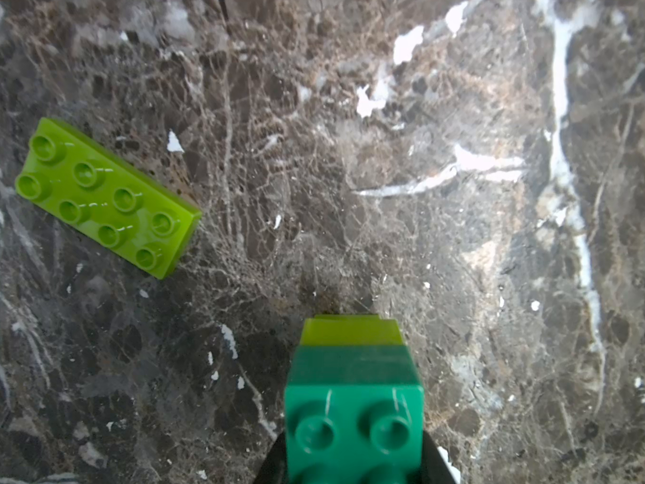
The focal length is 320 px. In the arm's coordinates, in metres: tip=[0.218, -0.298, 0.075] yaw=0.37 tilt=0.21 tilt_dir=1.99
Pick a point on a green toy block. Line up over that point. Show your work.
Green toy block: pixel (73, 180)
Where the gripper would land: (346, 445)
Error right in the image ≈ -0.108 m
Error up in the image ≈ 0.071 m
Image right, in the arm's axes = (cos(yaw), sin(yaw)) = (cos(0.37), sin(0.37)) = (0.932, 0.362)
Image up, in the arm's axes = (-sin(yaw), cos(yaw)) = (-0.362, 0.932)
Move = error right × image right + error up × image up = -0.108 × (0.932, 0.362) + 0.071 × (-0.362, 0.932) = (-0.126, 0.027) m
Target = tip + move = (0.218, -0.298) + (-0.126, 0.027) = (0.092, -0.271) m
Length of the move = √((-0.126)² + 0.027²) = 0.129 m
Lined up before the move (within 0.02 m)? 0.129 ≥ 0.02, so no
